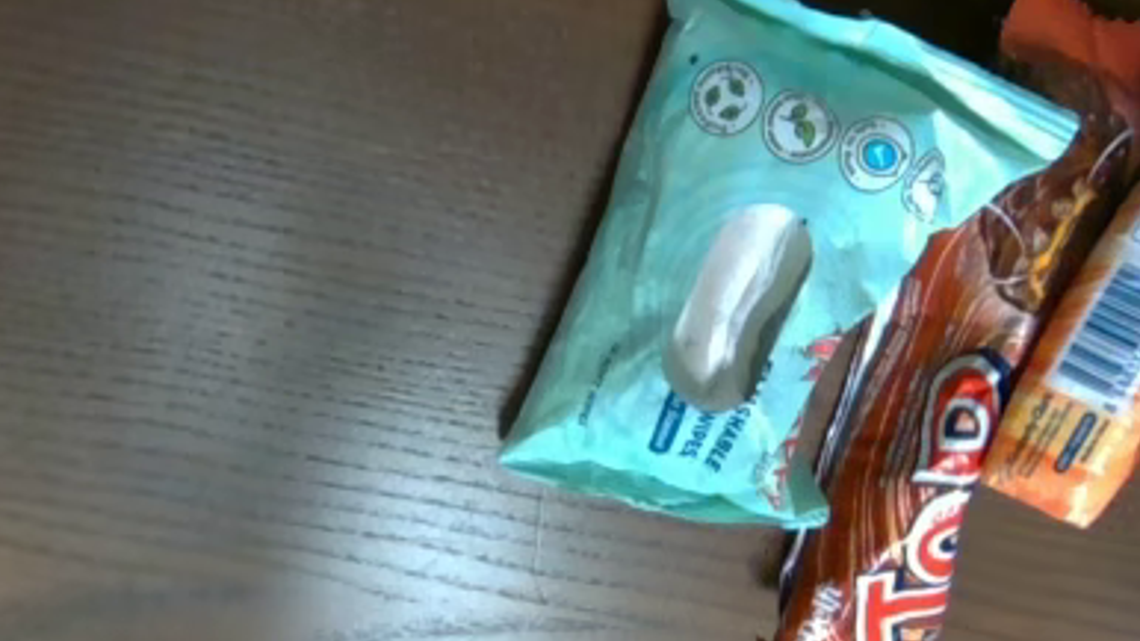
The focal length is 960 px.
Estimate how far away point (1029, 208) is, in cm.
19.9
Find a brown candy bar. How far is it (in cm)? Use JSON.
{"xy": [917, 450], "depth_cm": 22.0}
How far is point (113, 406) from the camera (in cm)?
24.2
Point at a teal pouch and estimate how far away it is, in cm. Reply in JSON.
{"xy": [757, 246], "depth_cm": 18.9}
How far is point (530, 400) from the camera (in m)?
0.234
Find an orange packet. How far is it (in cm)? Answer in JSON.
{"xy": [1135, 344], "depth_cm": 20.5}
